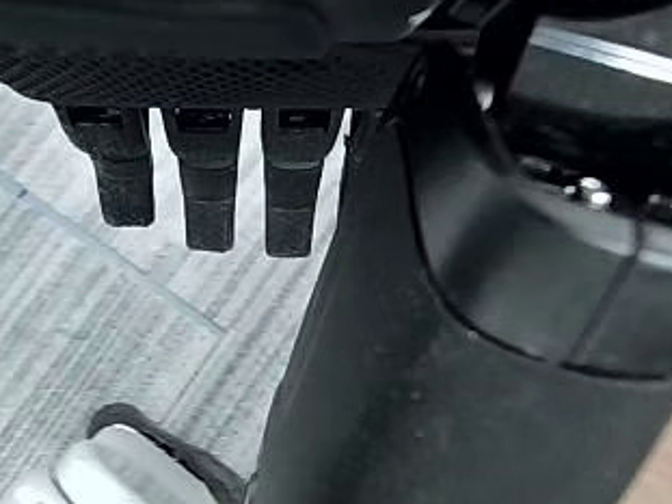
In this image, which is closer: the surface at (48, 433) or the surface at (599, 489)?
Looking at the surface at (48, 433) and the surface at (599, 489), what sits nearer the lens is the surface at (599, 489).
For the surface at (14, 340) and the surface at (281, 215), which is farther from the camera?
Comparing the surface at (14, 340) with the surface at (281, 215), the object at greater depth is the surface at (14, 340).
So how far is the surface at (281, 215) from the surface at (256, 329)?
The 3D distance between the surface at (281, 215) and the surface at (256, 329) comes to 0.415 m.
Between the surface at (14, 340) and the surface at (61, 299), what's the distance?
Between the surface at (14, 340) and the surface at (61, 299), the distance is 0.052 m.
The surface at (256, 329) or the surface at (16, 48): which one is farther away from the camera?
Looking at the surface at (256, 329) and the surface at (16, 48), the one further back is the surface at (256, 329).
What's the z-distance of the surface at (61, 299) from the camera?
The surface at (61, 299) appears at a camera distance of 0.557 m.
